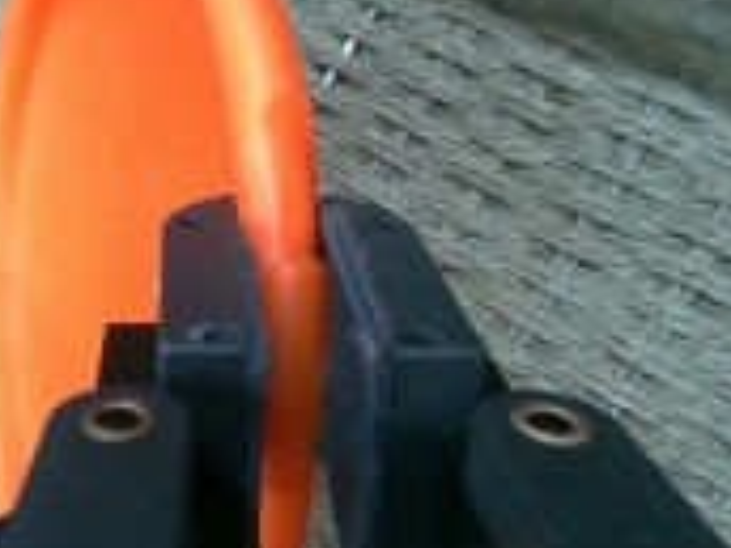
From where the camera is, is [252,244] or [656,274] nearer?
[252,244]

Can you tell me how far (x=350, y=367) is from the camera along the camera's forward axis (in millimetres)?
84

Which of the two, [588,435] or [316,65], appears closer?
[588,435]

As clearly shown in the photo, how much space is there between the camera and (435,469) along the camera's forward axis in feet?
0.26

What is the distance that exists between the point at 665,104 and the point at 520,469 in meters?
0.18

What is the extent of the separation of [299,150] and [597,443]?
0.137 feet

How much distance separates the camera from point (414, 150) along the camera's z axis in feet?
0.80

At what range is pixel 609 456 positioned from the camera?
71 mm

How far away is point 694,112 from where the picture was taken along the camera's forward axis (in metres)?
0.23

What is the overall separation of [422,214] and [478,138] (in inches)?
0.94

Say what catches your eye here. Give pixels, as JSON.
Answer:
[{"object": "orange plate", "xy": [125, 121]}]

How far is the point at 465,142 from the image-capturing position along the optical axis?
0.793 feet

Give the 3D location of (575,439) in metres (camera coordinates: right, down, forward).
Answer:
(0.015, 0.012, 0.073)

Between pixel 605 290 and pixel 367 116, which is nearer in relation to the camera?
pixel 605 290

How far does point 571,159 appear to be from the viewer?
23.6cm

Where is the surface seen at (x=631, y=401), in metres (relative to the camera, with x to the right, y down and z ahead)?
(0.057, 0.028, 0.221)

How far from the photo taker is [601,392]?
223mm

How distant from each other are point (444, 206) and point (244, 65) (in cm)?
14.5
